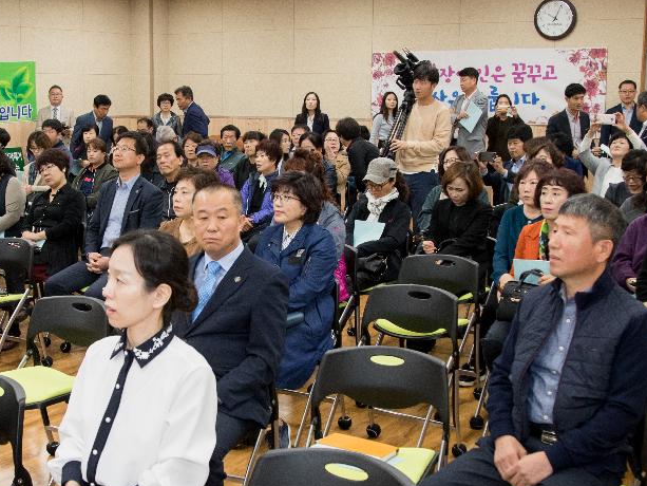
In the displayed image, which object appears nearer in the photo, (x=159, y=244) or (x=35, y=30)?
(x=159, y=244)

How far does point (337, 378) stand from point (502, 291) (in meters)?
1.74

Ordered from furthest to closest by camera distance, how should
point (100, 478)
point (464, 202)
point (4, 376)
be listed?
point (464, 202)
point (4, 376)
point (100, 478)

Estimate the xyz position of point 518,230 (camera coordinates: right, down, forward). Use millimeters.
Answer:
(1089, -65, 5577)

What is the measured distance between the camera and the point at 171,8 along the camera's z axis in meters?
16.2

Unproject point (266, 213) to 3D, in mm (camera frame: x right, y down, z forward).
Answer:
(-434, -217, 7104)

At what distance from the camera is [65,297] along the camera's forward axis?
4231 mm

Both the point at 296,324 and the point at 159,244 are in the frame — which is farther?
the point at 296,324

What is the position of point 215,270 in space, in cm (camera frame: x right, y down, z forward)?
(-45, 12, 395)

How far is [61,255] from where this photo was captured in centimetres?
671

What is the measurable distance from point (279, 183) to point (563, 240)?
5.89ft

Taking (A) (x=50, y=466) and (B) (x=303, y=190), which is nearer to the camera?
(A) (x=50, y=466)

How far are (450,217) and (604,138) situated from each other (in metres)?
4.41

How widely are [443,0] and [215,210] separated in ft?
35.8

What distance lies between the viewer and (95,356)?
8.91ft

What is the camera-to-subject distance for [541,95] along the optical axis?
13.6 metres

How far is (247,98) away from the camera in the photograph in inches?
620

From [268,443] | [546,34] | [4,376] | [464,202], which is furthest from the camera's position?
[546,34]

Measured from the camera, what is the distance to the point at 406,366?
356 cm

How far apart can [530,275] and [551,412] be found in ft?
6.77

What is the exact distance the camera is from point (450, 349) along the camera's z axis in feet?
22.3

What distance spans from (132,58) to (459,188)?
1111 centimetres

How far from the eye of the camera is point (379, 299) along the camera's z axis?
4858mm
